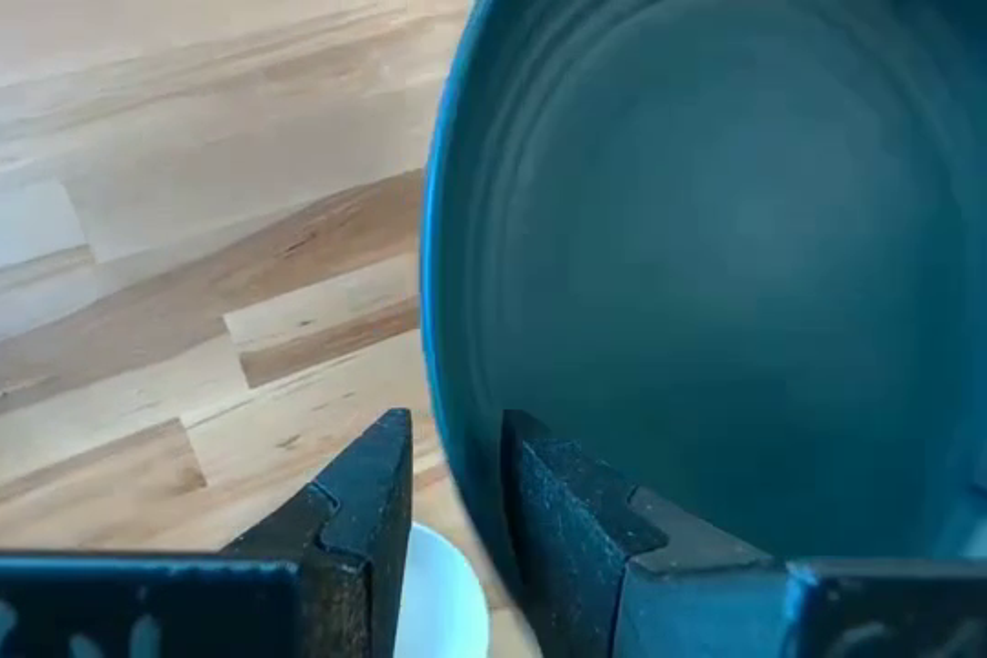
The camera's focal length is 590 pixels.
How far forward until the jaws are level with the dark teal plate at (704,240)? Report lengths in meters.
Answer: 0.04
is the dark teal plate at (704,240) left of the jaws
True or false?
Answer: False.
